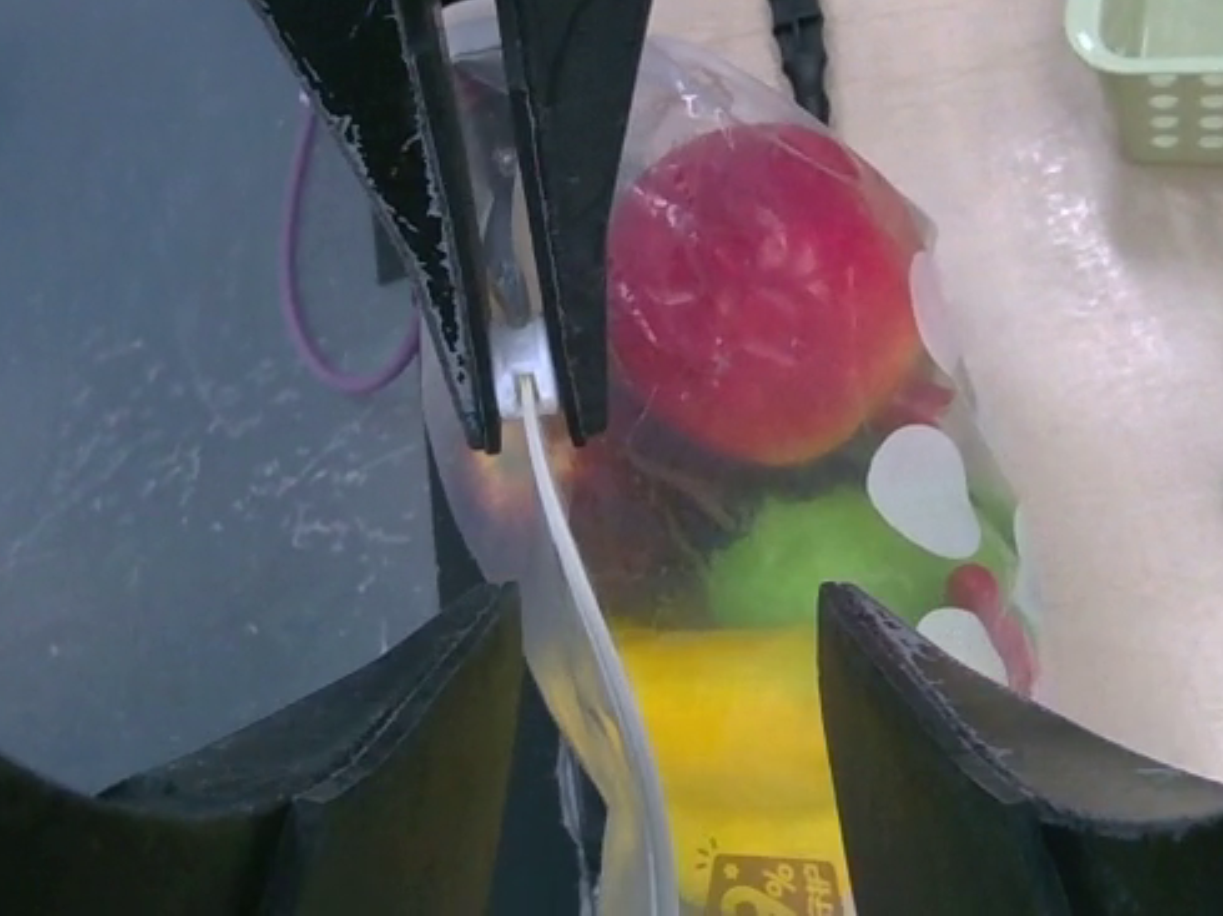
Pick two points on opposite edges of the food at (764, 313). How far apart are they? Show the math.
Actual size: about 7.3 cm
Edges: (764, 126), (764, 462)
Size in the image = 462 - 126 = 336 px
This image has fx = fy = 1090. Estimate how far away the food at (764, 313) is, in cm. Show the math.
Distance = focal length * actual size / size in the image = 1090 * 7.3 / 336 = 23.7 cm
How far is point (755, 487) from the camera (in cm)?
21.5
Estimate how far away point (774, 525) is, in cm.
21.4
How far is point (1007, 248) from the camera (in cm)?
40.3
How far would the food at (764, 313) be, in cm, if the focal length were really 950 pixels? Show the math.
Distance = focal length * actual size / size in the image = 950 * 7.3 / 336 = 20.6 cm
